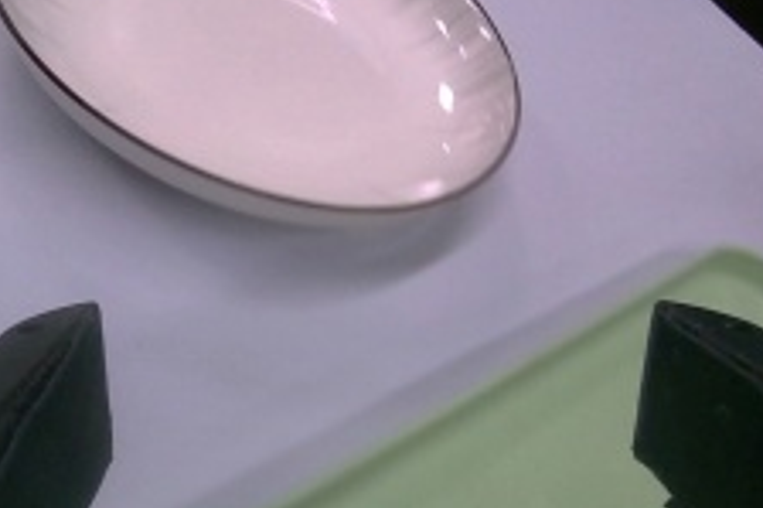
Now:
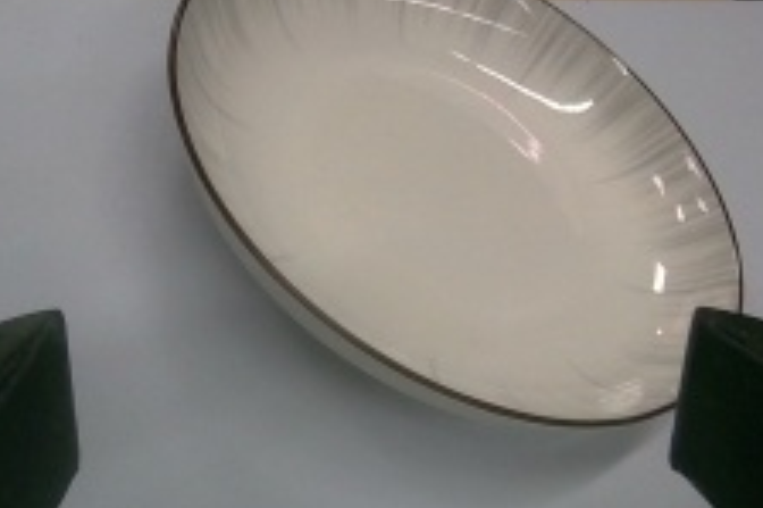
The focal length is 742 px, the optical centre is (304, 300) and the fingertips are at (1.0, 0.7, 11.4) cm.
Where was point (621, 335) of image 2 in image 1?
[420, 148]
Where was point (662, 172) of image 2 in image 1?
[444, 16]
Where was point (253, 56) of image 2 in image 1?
out of view
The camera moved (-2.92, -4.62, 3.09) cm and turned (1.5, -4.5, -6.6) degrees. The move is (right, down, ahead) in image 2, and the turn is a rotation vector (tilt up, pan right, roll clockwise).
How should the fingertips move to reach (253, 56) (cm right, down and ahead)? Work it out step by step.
Same point in image 1: out of view, so can't triangulate
Depth by eye ≈ 22.2 cm
Right of the camera = (x − centre x) × depth ÷ focal length = (253 − 304) × 22.2 ÷ 742 = -1.5 cm
Down from the camera = (y − centre y) × depth ÷ focal length = (56 − 300) × 22.2 ÷ 742 = -7.3 cm
Offset = (right, down, depth) − fingertips = (-1.5, -7.3, 22.2) − (1.0, 0.7, 11.4) = (-2.5, -8.0, 10.8) cm
Between the fingers? no
